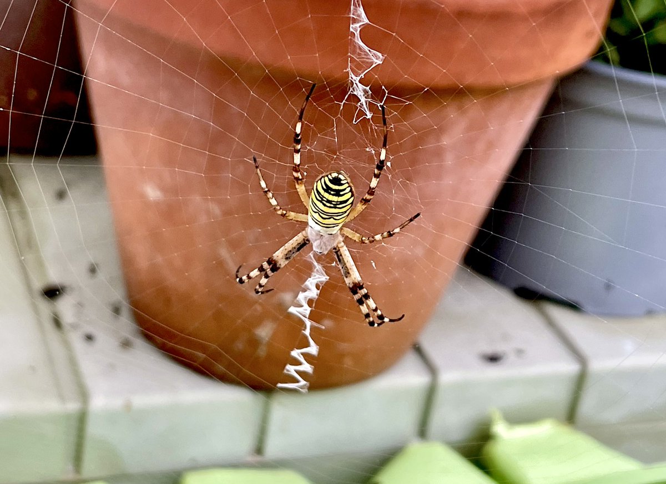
Q1. What is the length of the white silk patch on web at (303, 316) at its widest or tallest, whichever is longer? A rough figure will do. Write numbers in words.
A1. Three centimetres.

Q2. Any idea how wide the spider at (327, 223) is? A rough figure will do. Write numbers in words.
A2. Four centimetres.

Q3. At what distance from the camera does the white silk patch on web at (303, 316) appear? A rough figure will do. Write numbers in words.
A3. Twenty centimetres.

Q4. How far does the spider at (327, 223) lie from the point of view of this shot? A rough figure will do. Write numbers in words.
A4. Nineteen centimetres.

Q5. Is the white silk patch on web at (303, 316)'s width under 2 centimetres? Yes or no?
A5. Yes.

